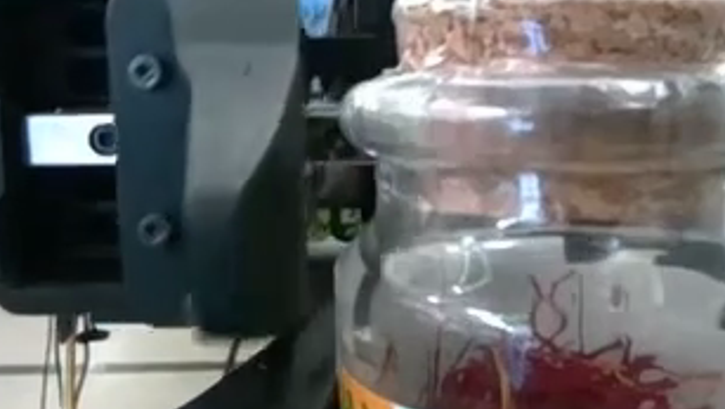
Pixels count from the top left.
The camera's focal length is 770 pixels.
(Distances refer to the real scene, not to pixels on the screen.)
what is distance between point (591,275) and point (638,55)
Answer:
17 mm
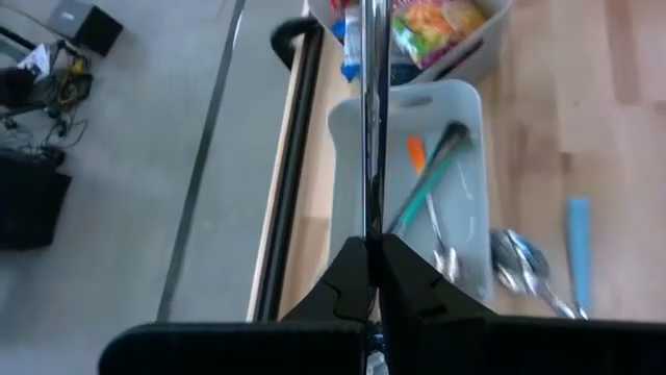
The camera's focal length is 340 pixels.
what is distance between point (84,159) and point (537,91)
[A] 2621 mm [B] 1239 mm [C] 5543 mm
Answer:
A
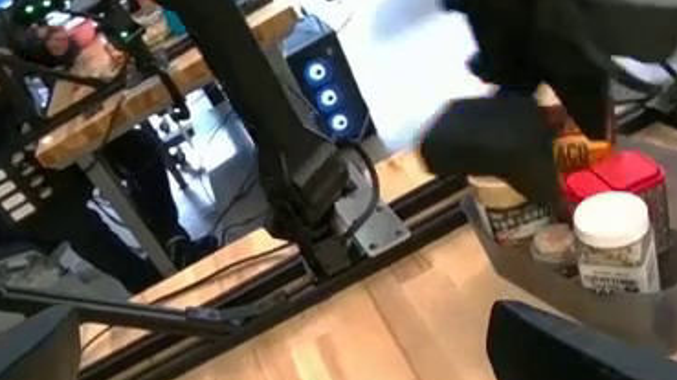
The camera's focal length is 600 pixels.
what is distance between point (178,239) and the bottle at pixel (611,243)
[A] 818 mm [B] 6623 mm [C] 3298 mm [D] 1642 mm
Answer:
D
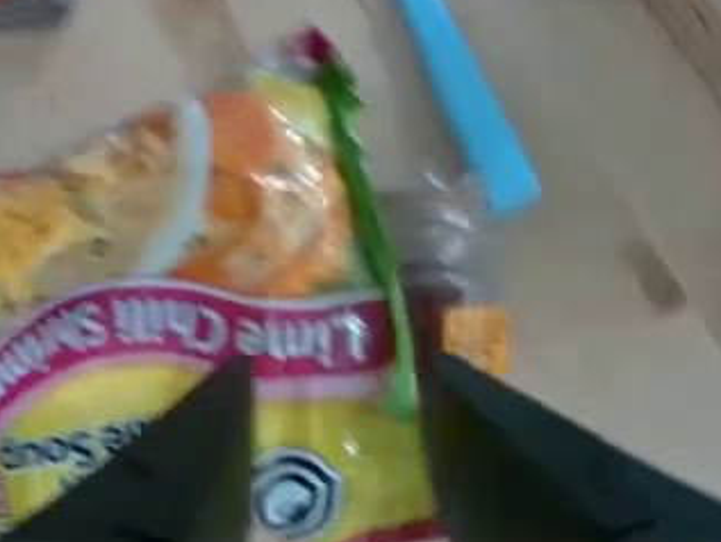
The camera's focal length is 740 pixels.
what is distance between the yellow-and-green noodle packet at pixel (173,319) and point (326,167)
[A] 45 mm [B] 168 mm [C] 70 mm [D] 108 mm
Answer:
A
